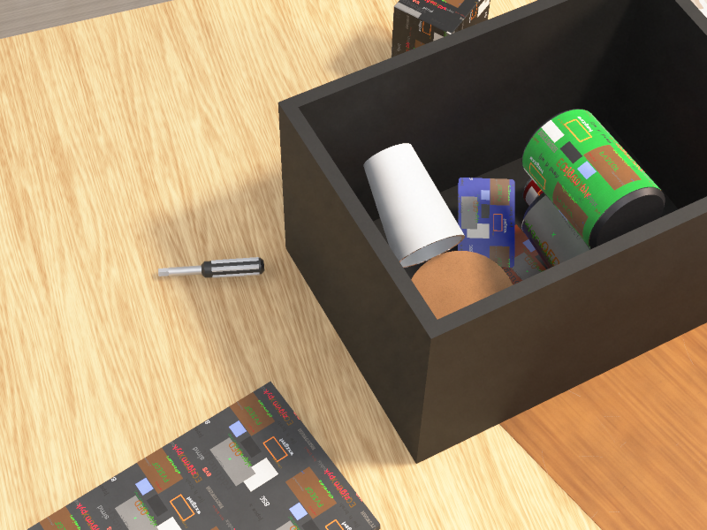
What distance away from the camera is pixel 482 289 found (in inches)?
47.96

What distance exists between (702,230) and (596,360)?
0.570ft

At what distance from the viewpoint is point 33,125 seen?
1410 mm

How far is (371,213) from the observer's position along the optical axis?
1331 millimetres

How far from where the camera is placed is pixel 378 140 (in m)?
1.239

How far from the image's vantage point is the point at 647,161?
4.507 ft

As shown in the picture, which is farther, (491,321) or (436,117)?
(436,117)

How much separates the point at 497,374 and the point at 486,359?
0.042m

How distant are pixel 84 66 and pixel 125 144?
4.66 inches

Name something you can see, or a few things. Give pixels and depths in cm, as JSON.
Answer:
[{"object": "card", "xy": [488, 218], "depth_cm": 129.0}, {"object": "cup", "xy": [410, 206], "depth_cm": 117.5}]

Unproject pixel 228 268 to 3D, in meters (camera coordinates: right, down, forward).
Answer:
(-0.119, 0.004, 1.296)

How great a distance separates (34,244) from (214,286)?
0.184 meters

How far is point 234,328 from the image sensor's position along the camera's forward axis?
1.279 m

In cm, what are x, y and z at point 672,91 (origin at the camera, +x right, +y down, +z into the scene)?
(30.1, -16.3, 127.8)

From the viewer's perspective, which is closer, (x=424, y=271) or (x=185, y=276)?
(x=424, y=271)

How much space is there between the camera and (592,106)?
1.380 m

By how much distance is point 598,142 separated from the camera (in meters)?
1.120
